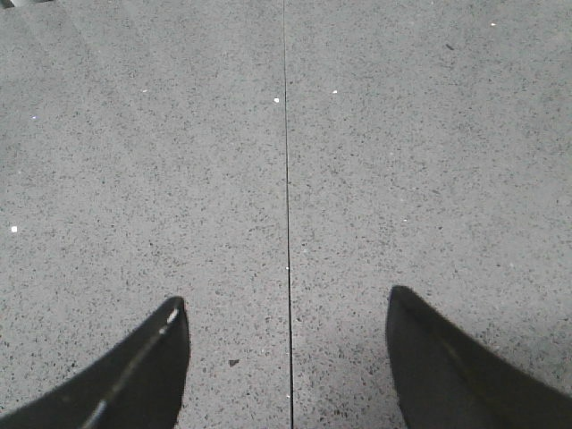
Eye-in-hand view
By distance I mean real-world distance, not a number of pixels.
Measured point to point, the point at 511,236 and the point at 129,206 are 0.32 metres apart.
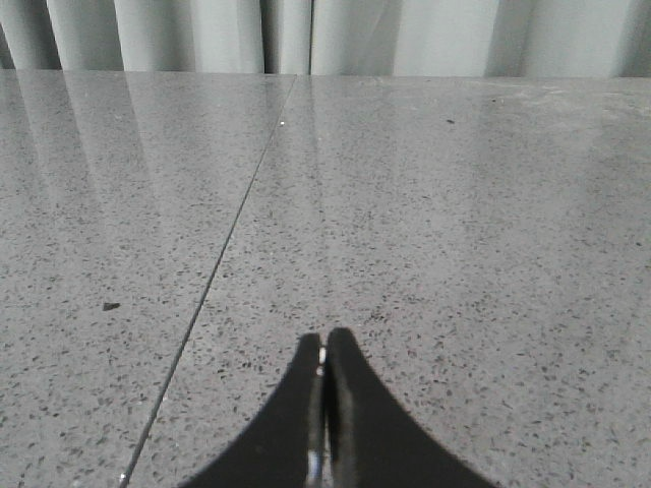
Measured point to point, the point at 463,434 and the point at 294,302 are 0.10 metres apart.
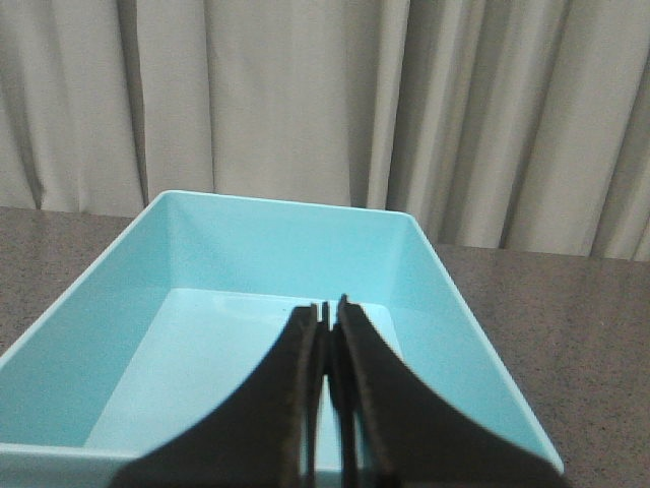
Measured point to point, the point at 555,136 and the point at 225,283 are 0.48 metres apart.
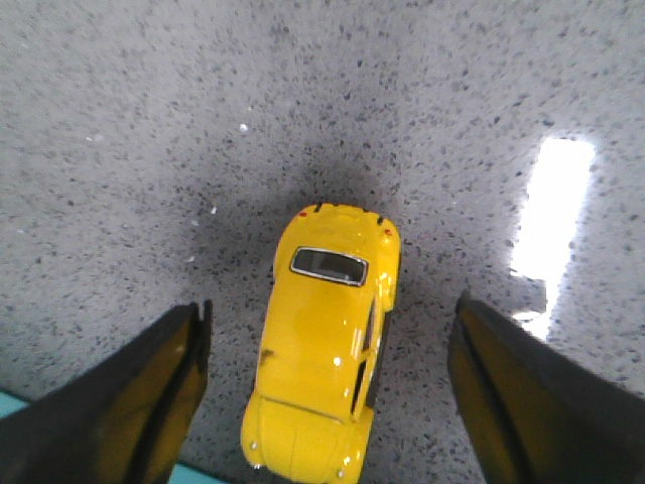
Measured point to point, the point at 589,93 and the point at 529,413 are 0.14 metres apart.
